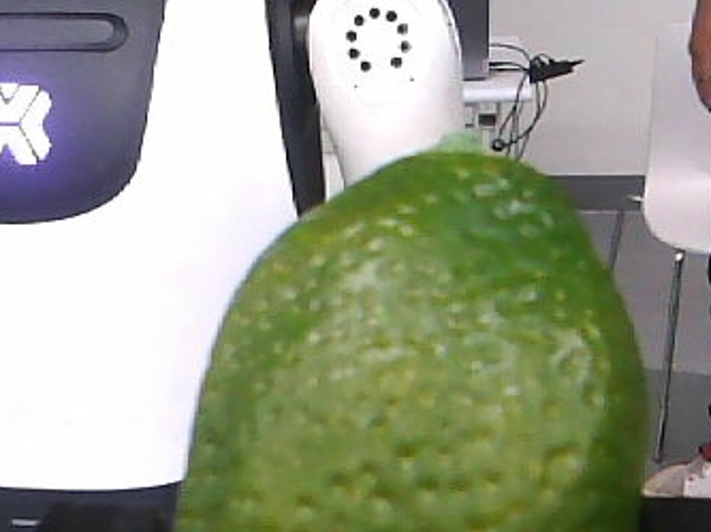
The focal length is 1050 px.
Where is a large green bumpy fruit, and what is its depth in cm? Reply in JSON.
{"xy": [404, 530], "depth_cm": 9.5}
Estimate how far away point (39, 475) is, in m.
0.71
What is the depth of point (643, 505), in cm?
11.0
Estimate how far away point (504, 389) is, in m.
0.10
